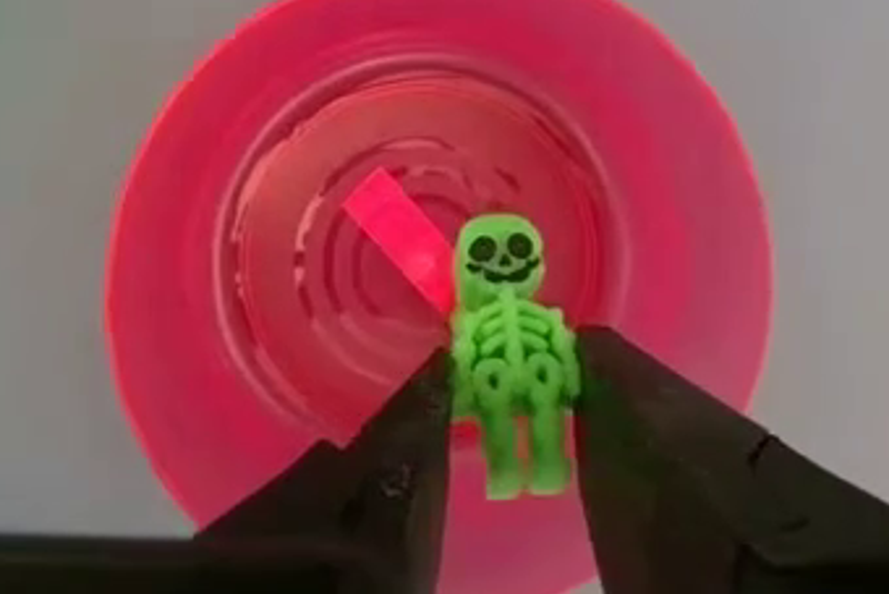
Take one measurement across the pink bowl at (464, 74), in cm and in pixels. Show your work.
Real span ~ 11.2 cm
Edges: (107, 284), (740, 146)
Span in pixels = sqrt((740 - 107)**2 + (284 - 146)**2) = 648 px
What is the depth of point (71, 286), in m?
0.185
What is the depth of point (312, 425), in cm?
18.8
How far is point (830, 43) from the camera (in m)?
0.199
